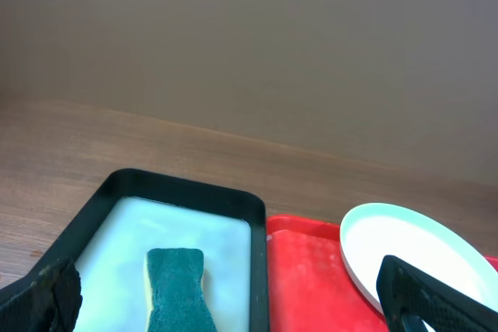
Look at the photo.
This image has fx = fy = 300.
- If I pad the canvas so the white plate @ column 385, row 230 ends up centred, which side needs no padding, left or right?
- Left.
- Taking x to grow rightward, would the offset dx = x_centre - x_object for the white plate @ column 385, row 230 be negative or positive?
- Negative.
